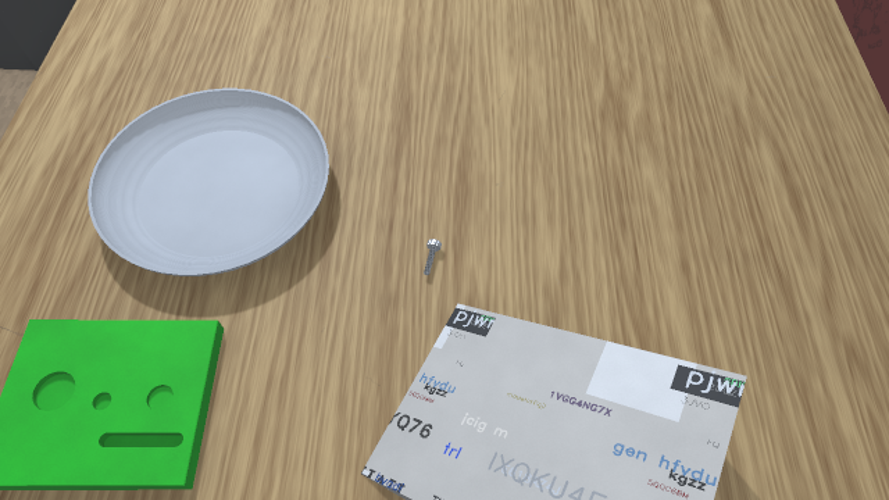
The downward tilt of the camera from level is 59°.
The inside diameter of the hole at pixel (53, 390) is 1 inch.
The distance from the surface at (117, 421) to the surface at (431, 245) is 8 inches.
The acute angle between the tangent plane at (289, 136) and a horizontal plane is 30°.
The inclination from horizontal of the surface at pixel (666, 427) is 25°.
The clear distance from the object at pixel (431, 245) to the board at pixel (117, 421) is 5 inches.
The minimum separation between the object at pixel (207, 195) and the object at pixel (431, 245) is 3 inches.
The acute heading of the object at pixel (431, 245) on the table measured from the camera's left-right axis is 78°.
